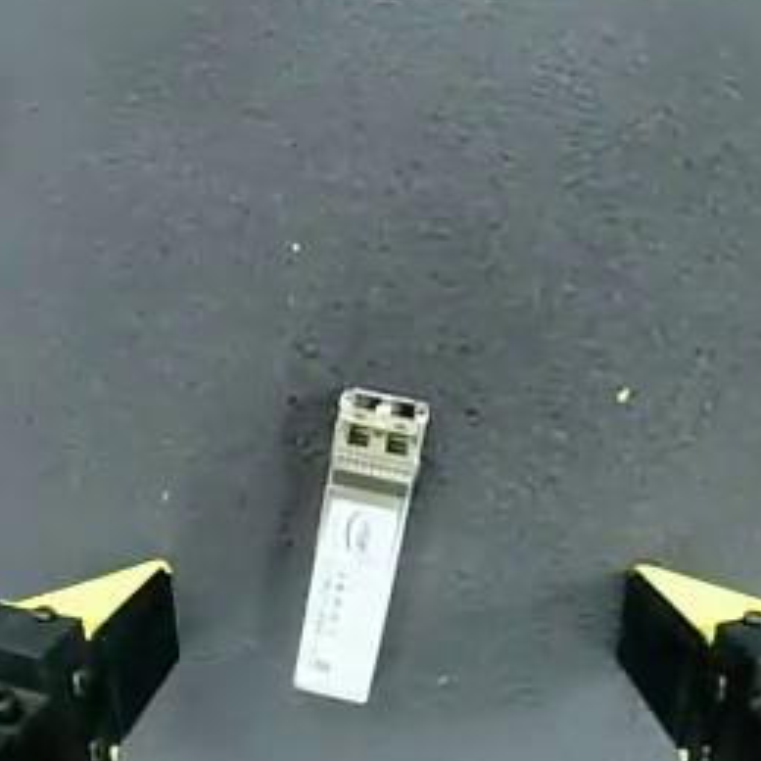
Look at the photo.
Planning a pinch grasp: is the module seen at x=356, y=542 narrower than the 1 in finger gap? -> Yes
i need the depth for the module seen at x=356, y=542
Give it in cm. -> 9.5 cm
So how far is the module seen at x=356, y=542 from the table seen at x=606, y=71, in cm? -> 9.3 cm
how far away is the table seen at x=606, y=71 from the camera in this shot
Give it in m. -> 0.100 m
